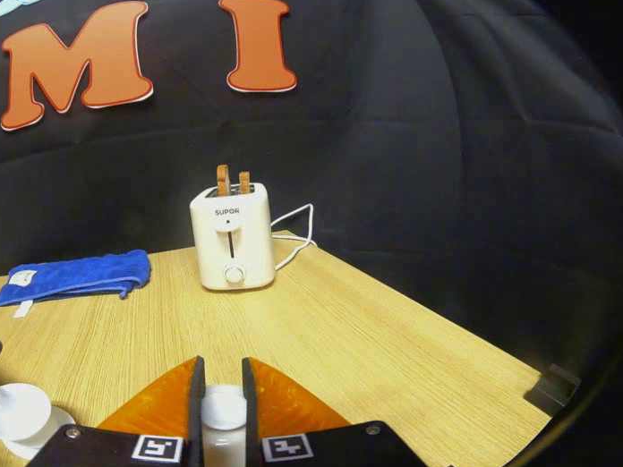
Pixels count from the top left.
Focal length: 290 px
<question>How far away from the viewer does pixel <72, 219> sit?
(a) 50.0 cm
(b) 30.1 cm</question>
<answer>a</answer>
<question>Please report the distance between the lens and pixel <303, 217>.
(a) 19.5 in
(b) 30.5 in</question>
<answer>b</answer>
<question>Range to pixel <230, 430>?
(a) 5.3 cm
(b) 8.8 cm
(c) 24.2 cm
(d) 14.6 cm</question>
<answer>b</answer>
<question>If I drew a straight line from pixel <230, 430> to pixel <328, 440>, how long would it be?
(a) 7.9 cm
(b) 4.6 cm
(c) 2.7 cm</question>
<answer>b</answer>
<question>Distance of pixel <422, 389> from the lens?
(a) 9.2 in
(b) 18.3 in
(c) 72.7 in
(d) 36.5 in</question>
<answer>a</answer>
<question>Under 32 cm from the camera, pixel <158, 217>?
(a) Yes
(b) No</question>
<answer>b</answer>
